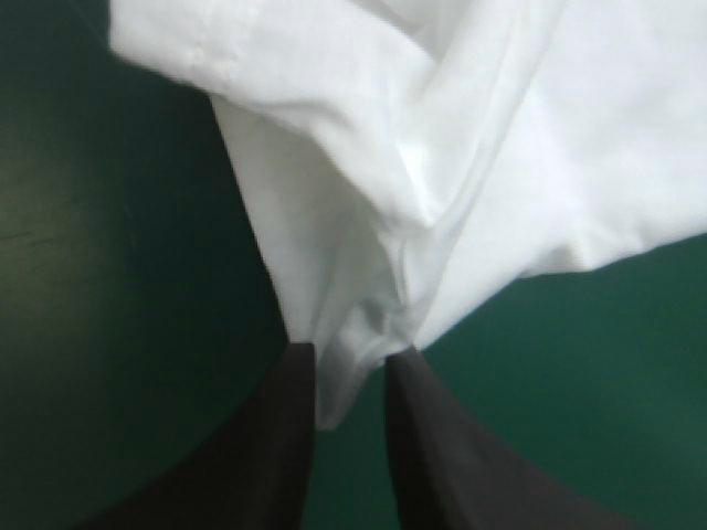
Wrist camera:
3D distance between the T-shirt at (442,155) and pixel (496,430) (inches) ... 4.4
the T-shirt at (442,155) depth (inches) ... 3.7
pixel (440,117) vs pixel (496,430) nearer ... pixel (440,117)
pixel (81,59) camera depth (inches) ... 5.0
